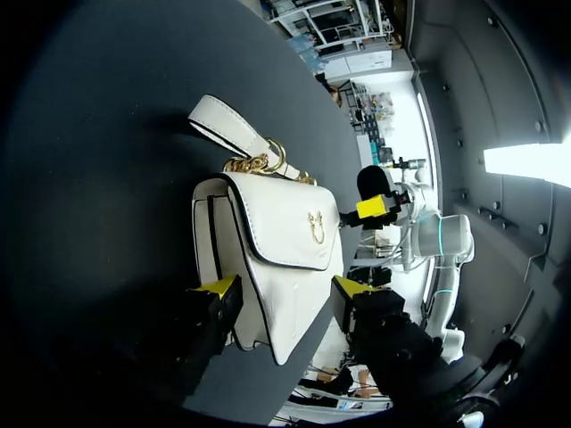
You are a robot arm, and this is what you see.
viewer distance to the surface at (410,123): 4.081 m.
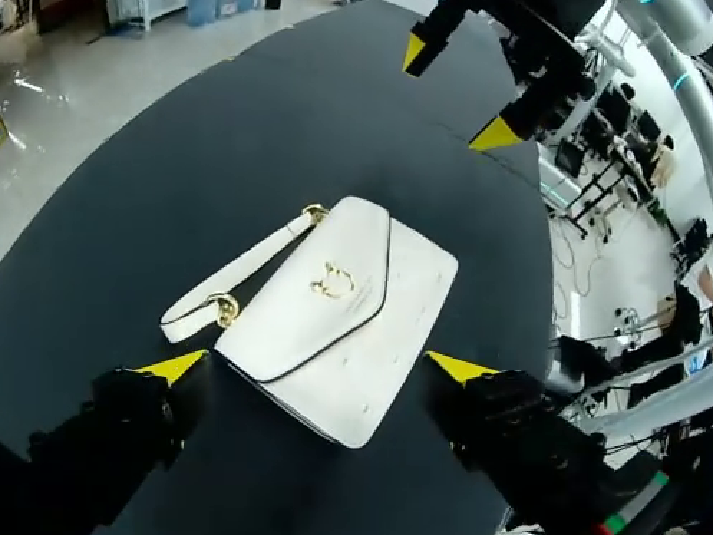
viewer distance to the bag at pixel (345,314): 0.236 m.
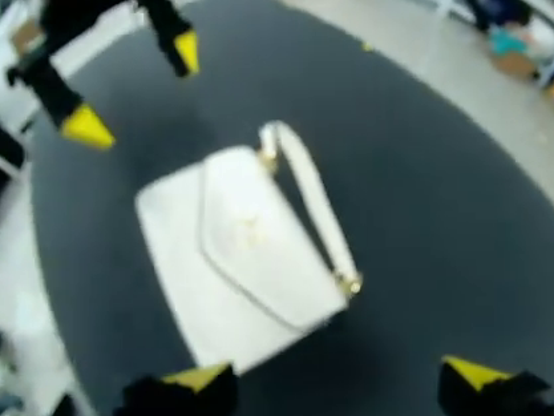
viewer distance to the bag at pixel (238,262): 0.232 m.
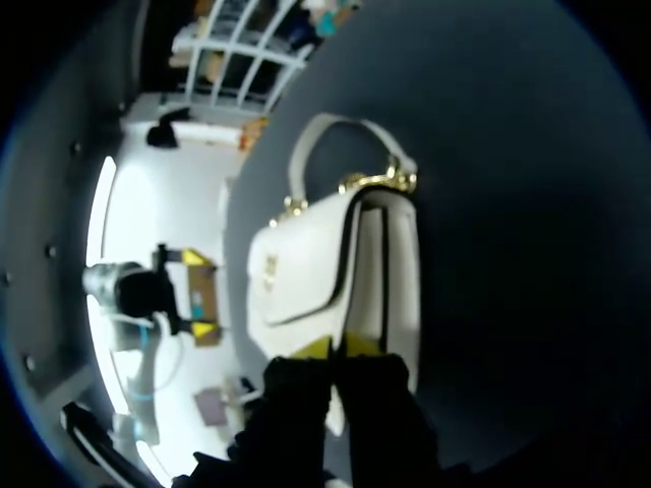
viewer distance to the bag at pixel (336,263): 0.104 m.
